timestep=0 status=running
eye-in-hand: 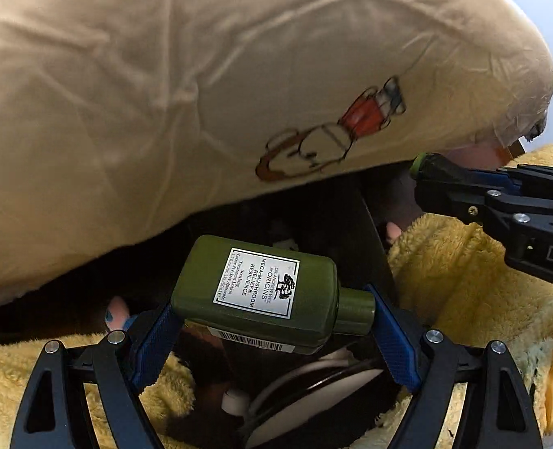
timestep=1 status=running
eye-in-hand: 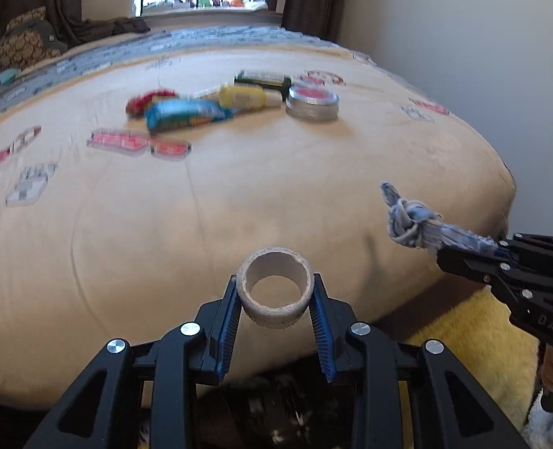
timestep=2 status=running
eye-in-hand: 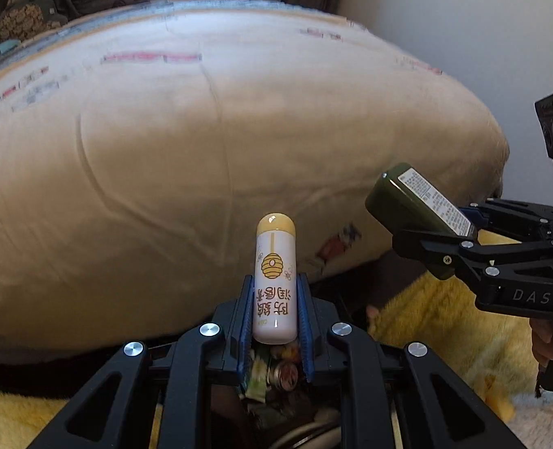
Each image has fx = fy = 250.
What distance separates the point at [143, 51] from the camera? 22.3 cm
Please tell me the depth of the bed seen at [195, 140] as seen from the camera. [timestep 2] 14.6 cm
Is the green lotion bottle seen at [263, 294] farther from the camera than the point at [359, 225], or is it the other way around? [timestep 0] The point at [359, 225]
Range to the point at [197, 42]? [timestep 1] 60.2 cm
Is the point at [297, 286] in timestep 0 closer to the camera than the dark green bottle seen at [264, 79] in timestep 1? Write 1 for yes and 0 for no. 1
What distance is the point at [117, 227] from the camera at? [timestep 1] 15.8 cm
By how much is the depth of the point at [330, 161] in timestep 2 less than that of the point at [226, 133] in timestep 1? 6.9 cm
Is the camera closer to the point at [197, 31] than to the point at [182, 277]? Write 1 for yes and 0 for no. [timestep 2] 0
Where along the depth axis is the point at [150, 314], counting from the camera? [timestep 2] 20.1 cm
